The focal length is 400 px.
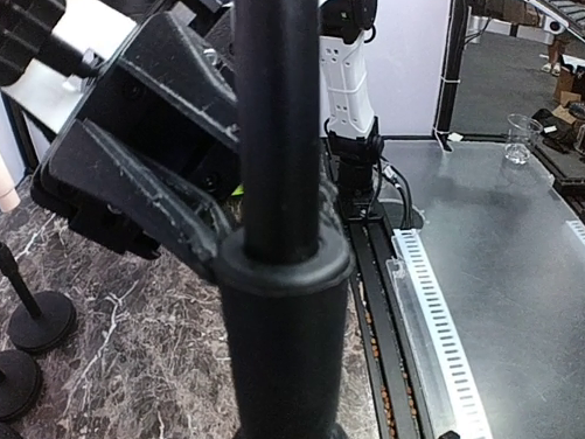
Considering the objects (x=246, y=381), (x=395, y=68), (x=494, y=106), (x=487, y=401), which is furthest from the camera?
(x=494, y=106)

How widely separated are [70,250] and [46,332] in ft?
0.619

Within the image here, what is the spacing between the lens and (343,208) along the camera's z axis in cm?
69.1

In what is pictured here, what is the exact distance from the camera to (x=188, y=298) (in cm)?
53.4

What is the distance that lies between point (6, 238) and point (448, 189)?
865 mm

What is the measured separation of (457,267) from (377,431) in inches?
11.44

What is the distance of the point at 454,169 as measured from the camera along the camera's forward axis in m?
0.801

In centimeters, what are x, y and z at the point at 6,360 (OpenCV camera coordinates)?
(-37.8, 18.4, 41.3)

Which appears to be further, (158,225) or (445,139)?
(445,139)

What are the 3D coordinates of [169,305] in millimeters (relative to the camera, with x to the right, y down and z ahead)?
(-167, 117, 523)

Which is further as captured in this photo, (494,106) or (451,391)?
(494,106)

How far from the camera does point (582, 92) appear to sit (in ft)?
9.404

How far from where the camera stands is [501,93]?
10.235 feet

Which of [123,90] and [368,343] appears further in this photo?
[368,343]

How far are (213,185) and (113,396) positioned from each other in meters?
0.385

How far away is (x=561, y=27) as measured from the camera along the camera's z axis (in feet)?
2.154

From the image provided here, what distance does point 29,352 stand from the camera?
1.438 feet

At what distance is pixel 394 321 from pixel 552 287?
0.279 metres

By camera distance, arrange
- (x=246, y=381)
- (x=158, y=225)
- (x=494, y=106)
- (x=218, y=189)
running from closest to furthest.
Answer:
(x=246, y=381) < (x=158, y=225) < (x=218, y=189) < (x=494, y=106)

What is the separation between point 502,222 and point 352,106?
1.154 feet

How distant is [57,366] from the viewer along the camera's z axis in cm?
43.4

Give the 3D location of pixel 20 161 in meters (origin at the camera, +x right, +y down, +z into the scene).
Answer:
(-0.689, -0.151, 0.849)

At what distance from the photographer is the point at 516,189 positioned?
0.745m
